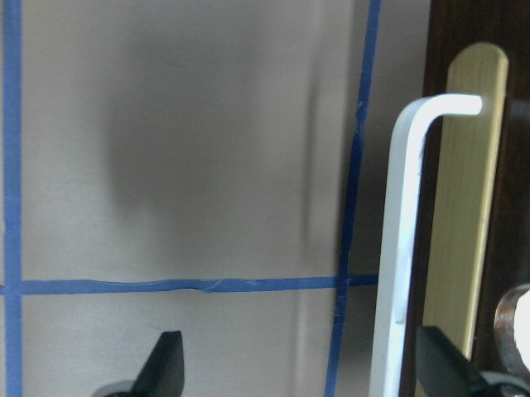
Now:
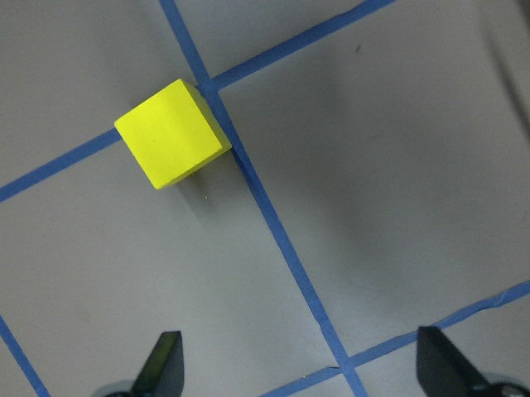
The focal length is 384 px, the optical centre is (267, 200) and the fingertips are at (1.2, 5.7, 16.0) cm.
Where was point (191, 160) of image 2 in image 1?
out of view
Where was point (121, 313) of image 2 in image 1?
out of view
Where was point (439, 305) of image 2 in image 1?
[152, 267]
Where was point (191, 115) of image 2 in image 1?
out of view
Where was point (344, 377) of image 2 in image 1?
[3, 300]
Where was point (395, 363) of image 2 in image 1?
[72, 308]
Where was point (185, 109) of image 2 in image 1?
out of view
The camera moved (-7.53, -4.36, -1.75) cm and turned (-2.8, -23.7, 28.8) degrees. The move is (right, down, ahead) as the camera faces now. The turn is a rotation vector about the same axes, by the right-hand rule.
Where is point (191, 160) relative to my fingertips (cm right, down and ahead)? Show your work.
In image 1: out of view, so can't triangulate
Depth by eye ≈ 24.1 cm
Right of the camera = (x - centre x) * depth / focal length = (191 - 267) * 24.1 / 384 = -4.8 cm
Down from the camera = (y - centre y) * depth / focal length = (160 - 200) * 24.1 / 384 = -2.5 cm
From the fingertips = (right, down, depth) - fingertips = (-4.8, -2.5, 24.1) - (1.2, 5.7, 16.0) = (-6.0, -8.2, 8.1) cm
Between the fingers? no
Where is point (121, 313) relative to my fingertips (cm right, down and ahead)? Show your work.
In image 1: out of view, so can't triangulate
Depth by eye ≈ 31.0 cm
Right of the camera = (x - centre x) * depth / focal length = (121 - 267) * 31.0 / 384 = -11.8 cm
Down from the camera = (y - centre y) * depth / focal length = (313 - 200) * 31.0 / 384 = 9.1 cm
From the fingertips = (right, down, depth) - fingertips = (-11.8, 9.1, 31.0) - (1.2, 5.7, 16.0) = (-13.0, 3.4, 15.0) cm
Between the fingers? no
